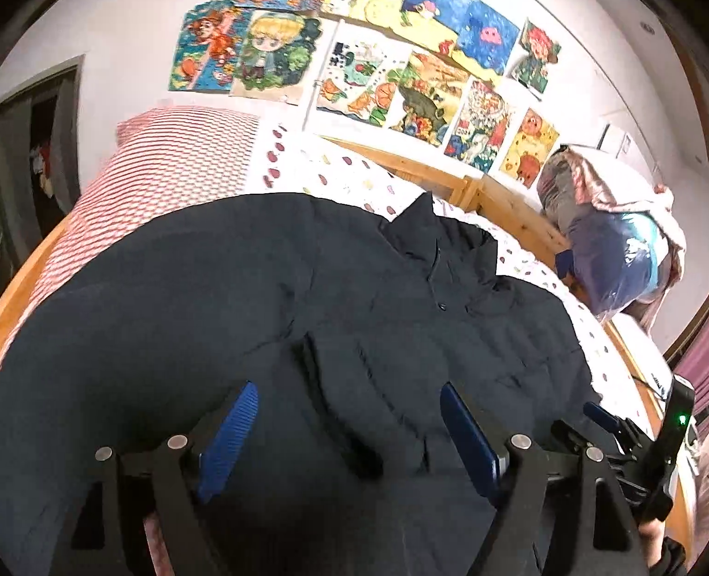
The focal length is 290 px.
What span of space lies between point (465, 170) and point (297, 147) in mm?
961

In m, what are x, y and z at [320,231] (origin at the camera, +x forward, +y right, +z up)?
(0.300, -0.036, 0.060)

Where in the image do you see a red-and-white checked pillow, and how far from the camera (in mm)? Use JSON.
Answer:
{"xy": [169, 162], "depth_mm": 260}

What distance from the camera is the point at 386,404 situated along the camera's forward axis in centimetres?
18.4

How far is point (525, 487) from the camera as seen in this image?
4.9 centimetres

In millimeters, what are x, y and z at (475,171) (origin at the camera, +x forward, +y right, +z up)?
(1118, 536, 525)

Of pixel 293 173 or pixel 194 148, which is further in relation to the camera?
pixel 293 173

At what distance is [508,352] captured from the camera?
30.5cm

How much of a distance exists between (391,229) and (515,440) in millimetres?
340

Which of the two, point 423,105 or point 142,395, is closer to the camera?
point 142,395

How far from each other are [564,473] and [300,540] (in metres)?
0.126

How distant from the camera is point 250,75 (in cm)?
72.4

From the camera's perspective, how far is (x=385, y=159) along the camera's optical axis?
3.222 feet

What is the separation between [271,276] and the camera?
0.764 ft

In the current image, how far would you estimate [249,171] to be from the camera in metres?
0.323

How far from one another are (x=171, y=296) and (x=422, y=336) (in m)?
0.213

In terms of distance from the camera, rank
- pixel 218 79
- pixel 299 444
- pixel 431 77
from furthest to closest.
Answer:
pixel 431 77 > pixel 218 79 > pixel 299 444

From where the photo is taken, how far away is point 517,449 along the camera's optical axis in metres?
0.065
